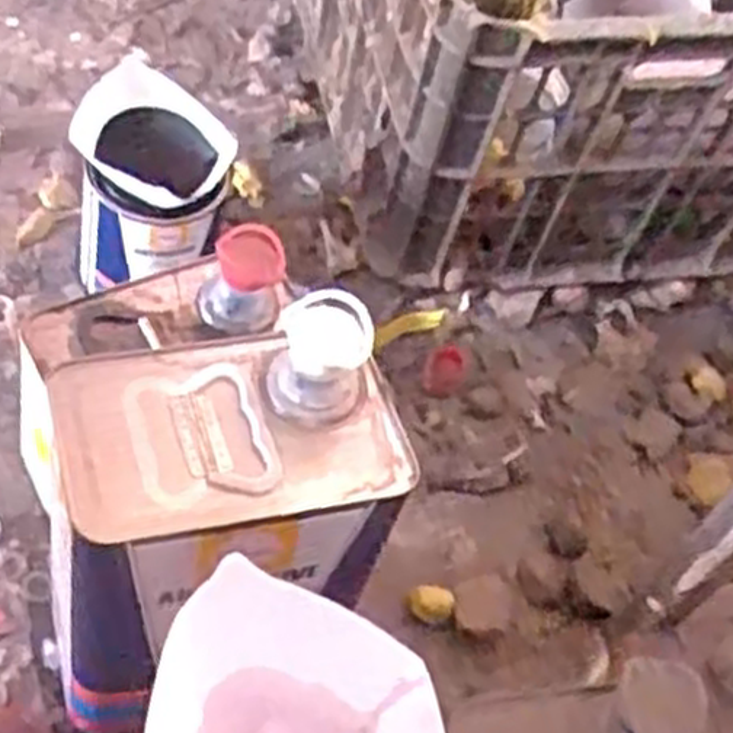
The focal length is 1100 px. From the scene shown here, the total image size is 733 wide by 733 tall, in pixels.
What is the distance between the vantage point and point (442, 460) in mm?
866

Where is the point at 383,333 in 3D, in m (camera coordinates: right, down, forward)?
(0.011, -0.027, 0.904)

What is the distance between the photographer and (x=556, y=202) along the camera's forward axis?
0.88 metres

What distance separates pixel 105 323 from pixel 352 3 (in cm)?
44.4

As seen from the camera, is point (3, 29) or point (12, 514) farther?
point (3, 29)

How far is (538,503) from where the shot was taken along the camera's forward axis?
33.75 inches

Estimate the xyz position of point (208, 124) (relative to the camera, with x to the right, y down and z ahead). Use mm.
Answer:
(-119, -183, 818)

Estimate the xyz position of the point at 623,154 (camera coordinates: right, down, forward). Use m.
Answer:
(0.184, -0.156, 0.850)

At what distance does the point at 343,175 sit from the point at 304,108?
136 mm

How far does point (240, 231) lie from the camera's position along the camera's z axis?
2.248ft

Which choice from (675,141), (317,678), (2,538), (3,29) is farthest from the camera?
(3,29)

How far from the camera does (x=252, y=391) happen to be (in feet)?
1.84

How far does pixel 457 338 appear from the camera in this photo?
905 millimetres

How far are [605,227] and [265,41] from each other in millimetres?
419

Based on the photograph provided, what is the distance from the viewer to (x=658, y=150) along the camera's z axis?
0.86 m

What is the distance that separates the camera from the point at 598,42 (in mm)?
740

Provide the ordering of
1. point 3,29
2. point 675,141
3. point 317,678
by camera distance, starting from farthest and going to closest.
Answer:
point 3,29, point 675,141, point 317,678

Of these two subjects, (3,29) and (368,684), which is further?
(3,29)

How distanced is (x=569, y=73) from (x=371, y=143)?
0.642 ft

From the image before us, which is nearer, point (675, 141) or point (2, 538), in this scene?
point (2, 538)

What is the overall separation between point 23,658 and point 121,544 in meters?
0.27

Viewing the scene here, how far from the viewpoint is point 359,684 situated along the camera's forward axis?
1.460ft

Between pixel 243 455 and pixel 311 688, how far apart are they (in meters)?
0.13
